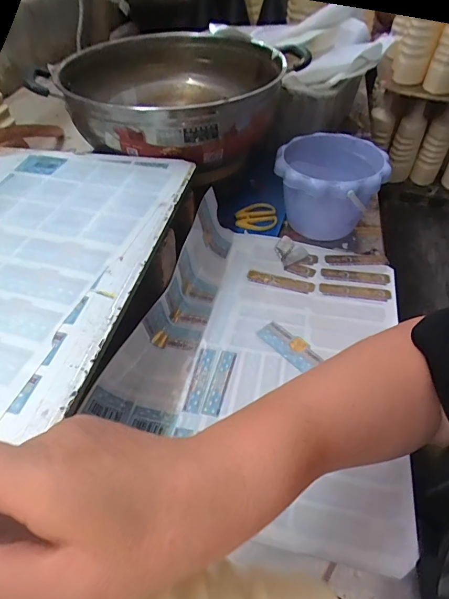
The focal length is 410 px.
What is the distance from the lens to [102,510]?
15.7 cm

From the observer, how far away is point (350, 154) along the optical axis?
611 millimetres

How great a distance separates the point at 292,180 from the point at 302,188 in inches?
0.69

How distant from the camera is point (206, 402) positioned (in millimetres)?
430

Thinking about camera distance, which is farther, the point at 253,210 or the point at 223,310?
the point at 253,210

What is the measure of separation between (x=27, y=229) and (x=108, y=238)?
9.5 centimetres

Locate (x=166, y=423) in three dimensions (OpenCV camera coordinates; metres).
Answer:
(-0.059, 0.127, 0.417)

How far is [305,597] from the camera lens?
0.23 m

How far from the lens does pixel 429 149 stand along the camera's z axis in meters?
1.26

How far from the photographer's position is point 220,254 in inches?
23.14

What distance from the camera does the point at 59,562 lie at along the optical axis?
0.15 m

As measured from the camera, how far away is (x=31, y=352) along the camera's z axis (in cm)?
32.8

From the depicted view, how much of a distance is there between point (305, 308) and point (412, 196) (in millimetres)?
962

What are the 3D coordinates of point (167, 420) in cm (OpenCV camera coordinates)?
(-5.9, 12.4, 41.9)

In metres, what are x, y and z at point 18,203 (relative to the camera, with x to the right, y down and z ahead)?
(-0.238, -0.111, 0.470)

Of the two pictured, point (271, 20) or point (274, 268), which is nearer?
point (274, 268)

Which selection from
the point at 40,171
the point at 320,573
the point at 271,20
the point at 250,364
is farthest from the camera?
the point at 271,20

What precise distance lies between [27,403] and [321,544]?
0.27 m

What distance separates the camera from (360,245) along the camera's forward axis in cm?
61.8

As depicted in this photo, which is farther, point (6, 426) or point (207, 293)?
point (207, 293)

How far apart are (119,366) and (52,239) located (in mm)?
152

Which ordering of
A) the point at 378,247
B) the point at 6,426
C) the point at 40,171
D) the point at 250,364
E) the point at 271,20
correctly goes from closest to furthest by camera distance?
the point at 6,426, the point at 250,364, the point at 40,171, the point at 378,247, the point at 271,20

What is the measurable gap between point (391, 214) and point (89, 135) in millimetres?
900
